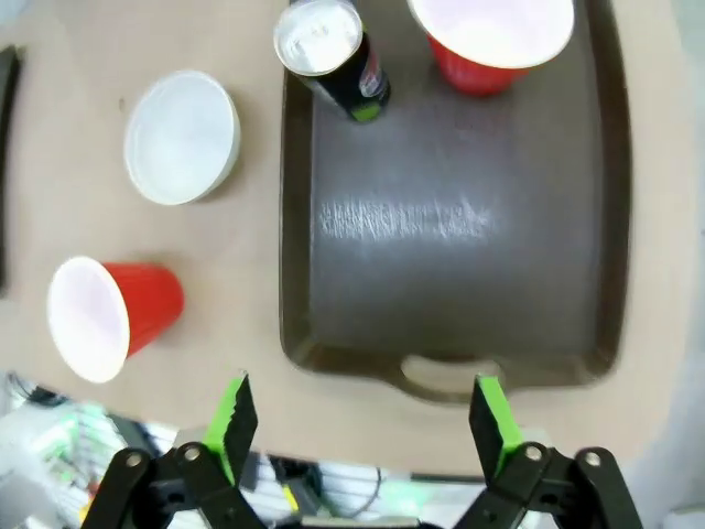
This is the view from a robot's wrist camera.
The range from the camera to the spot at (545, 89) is 11.3 inches.
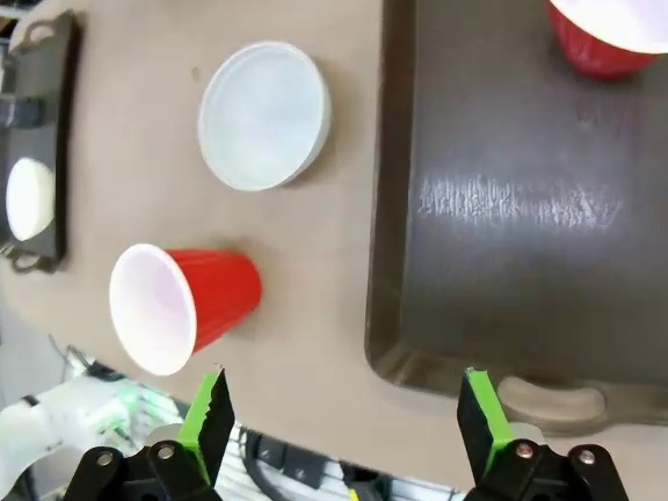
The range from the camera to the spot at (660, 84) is 8.4 inches.
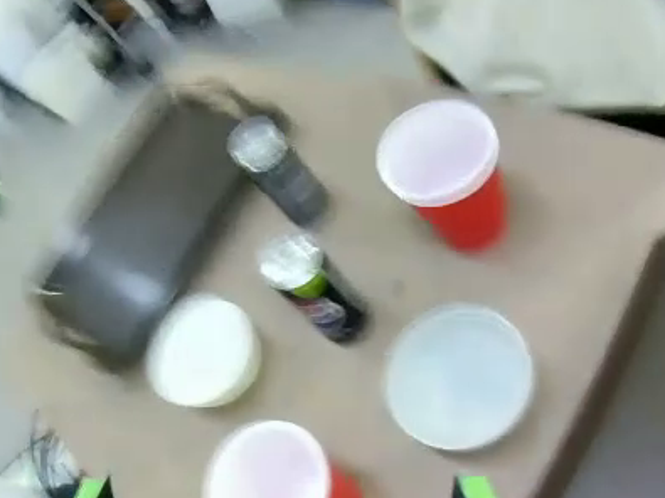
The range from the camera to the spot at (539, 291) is 20.0 inches.
